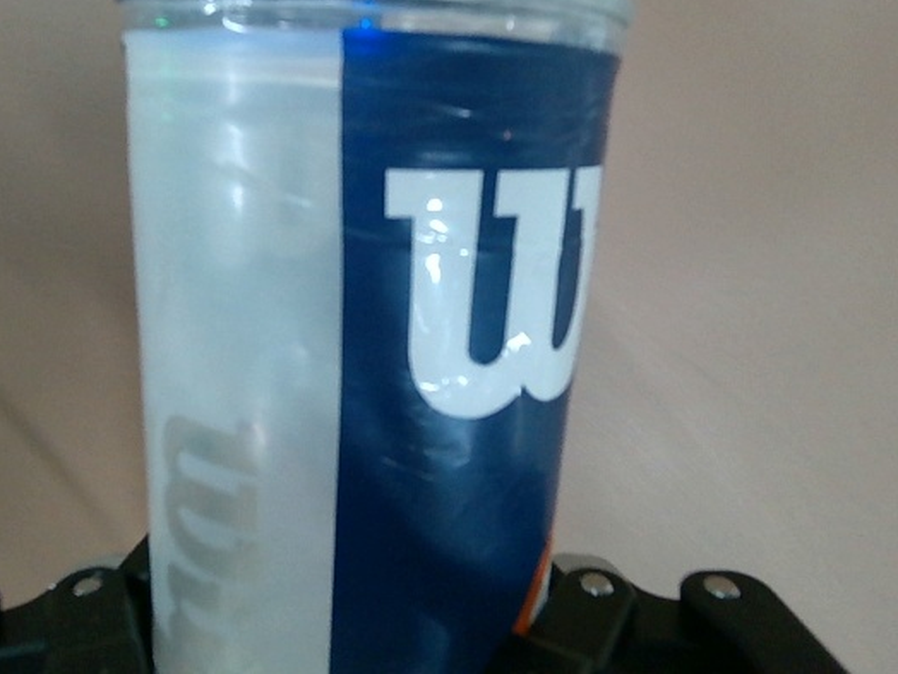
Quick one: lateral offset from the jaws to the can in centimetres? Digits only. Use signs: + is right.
+0.8
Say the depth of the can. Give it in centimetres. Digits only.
8.8
